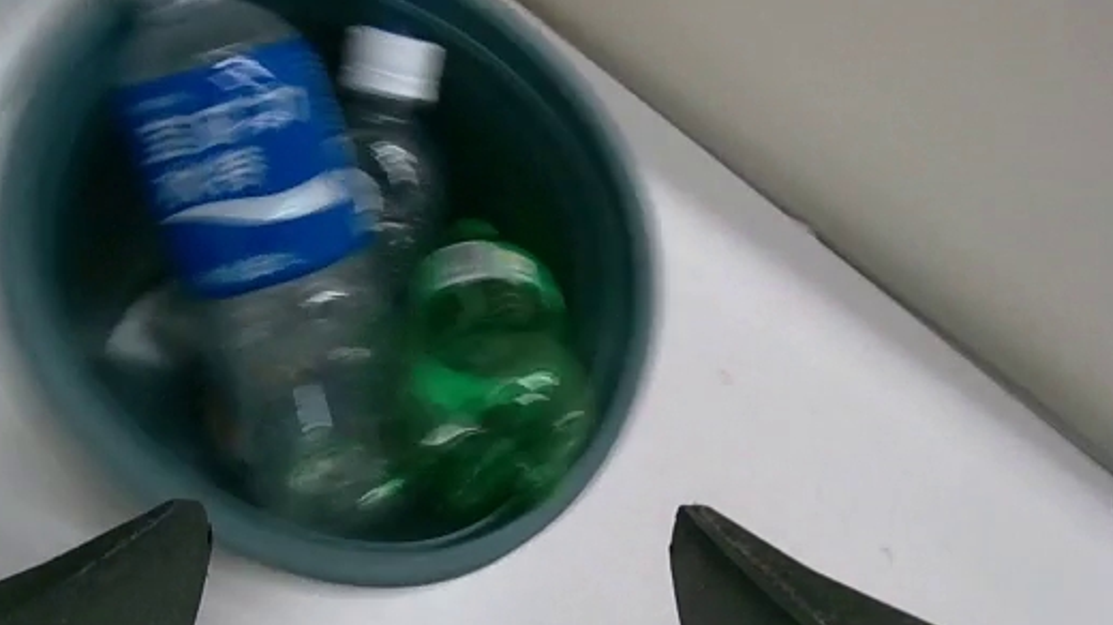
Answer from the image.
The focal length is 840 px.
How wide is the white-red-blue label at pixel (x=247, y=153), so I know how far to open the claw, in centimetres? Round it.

Approx. 7 cm.

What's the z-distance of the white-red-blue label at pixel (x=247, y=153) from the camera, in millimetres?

Approx. 259 mm.

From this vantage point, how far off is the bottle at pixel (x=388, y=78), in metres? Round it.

Approx. 0.32 m.

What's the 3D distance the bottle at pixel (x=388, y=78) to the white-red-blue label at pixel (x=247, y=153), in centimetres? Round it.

Approx. 9 cm.

